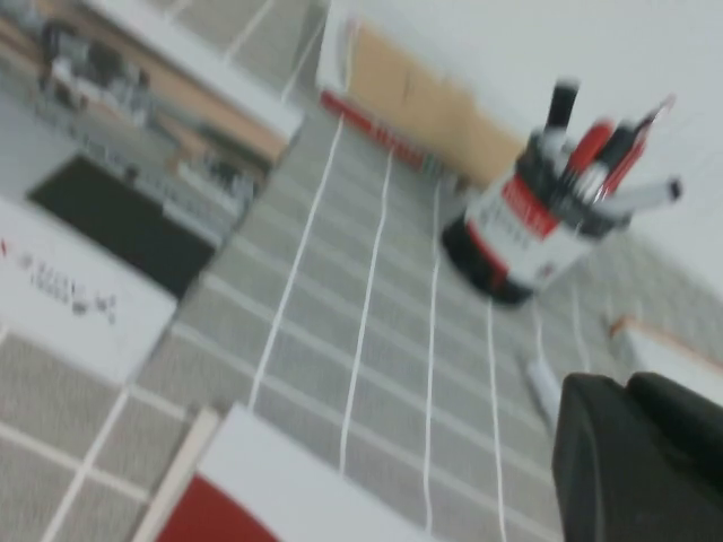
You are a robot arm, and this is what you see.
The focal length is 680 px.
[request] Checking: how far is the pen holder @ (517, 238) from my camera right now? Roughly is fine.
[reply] 18 in or so.
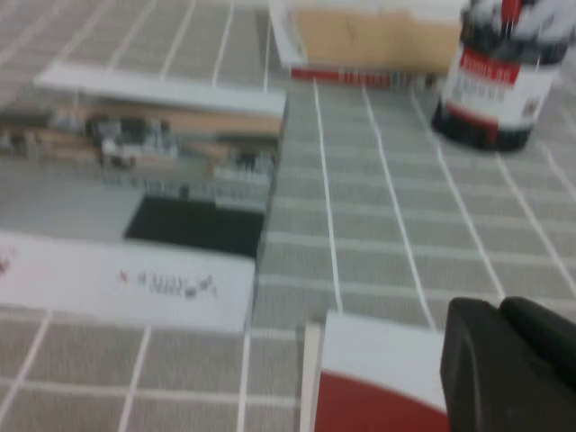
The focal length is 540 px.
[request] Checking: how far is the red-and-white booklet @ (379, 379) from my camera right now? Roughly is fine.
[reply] 10 in or so.
